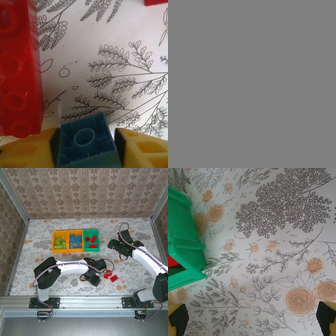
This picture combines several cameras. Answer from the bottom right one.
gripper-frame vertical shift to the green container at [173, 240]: Up 9 millimeters.
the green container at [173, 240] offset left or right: Left 104 millimeters.
